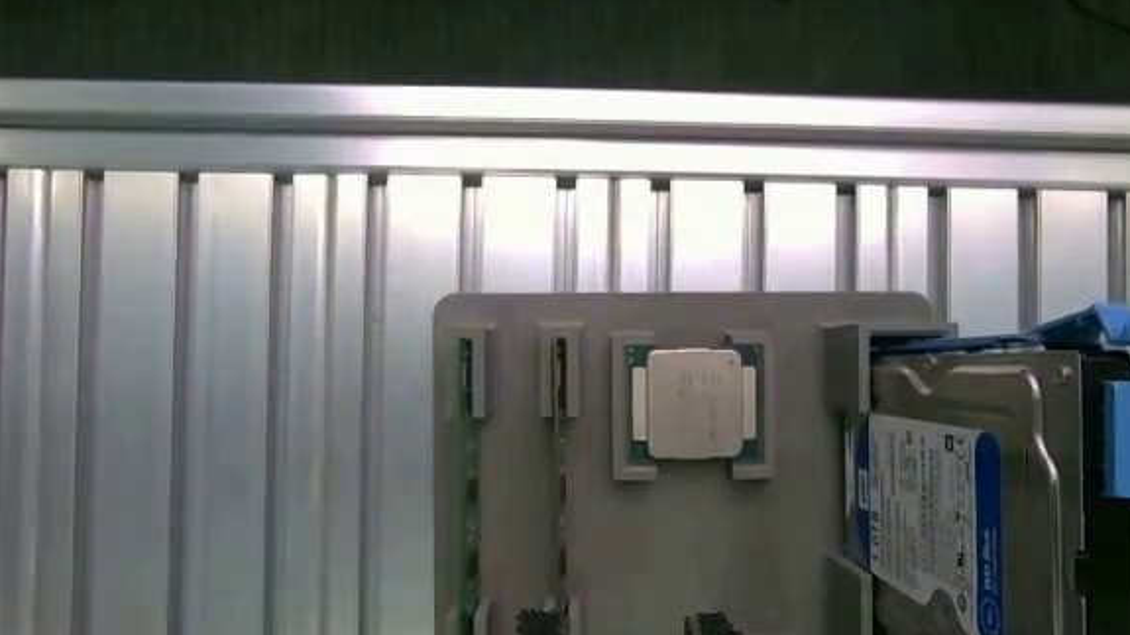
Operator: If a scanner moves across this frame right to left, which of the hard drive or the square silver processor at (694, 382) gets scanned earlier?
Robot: The hard drive
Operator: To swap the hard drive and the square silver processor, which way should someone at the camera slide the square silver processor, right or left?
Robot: Right
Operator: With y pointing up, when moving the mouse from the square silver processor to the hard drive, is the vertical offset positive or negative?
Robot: Negative
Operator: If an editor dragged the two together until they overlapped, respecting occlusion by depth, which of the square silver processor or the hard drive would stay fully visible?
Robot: The hard drive
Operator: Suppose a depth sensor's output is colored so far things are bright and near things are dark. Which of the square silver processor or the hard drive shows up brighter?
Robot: The square silver processor
